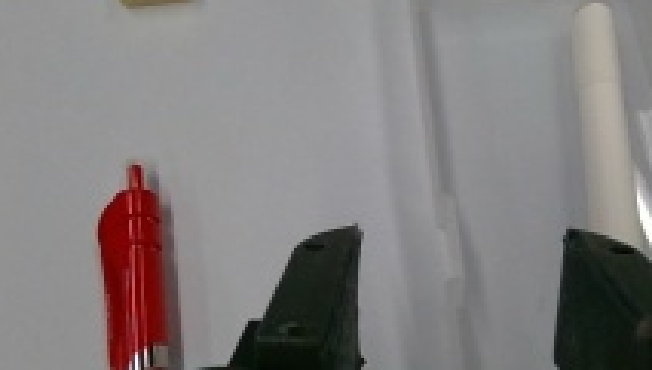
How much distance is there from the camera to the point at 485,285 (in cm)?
16.8

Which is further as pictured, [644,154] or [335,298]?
[644,154]

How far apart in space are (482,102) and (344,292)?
120 mm

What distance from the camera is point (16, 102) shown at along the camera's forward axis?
21.3 cm

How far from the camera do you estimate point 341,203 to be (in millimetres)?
184

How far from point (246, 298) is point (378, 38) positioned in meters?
0.09

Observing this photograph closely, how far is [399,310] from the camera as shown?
0.552ft

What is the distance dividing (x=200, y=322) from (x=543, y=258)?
9.1 cm

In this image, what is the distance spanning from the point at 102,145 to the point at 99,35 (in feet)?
0.13

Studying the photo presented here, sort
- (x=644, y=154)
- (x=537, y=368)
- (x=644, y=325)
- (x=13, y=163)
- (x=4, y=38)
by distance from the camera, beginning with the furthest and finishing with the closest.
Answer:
1. (x=4, y=38)
2. (x=13, y=163)
3. (x=644, y=154)
4. (x=537, y=368)
5. (x=644, y=325)

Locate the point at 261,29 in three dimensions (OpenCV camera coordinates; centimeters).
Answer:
(-1.9, -4.8, 21.4)

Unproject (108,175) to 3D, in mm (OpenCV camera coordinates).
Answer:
(-61, -2, 197)

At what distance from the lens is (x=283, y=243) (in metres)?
0.18

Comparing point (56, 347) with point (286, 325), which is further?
point (56, 347)

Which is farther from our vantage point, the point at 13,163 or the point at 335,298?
the point at 13,163

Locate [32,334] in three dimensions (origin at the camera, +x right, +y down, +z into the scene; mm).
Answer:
(-76, 39, 179)

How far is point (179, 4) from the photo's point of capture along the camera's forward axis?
0.22 metres

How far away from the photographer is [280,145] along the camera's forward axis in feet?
0.64

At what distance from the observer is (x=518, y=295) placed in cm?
16.6

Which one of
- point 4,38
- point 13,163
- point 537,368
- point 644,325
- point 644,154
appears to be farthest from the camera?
point 4,38

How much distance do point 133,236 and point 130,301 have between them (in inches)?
0.67

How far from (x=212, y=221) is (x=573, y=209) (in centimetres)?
9.8

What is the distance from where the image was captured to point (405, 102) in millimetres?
196
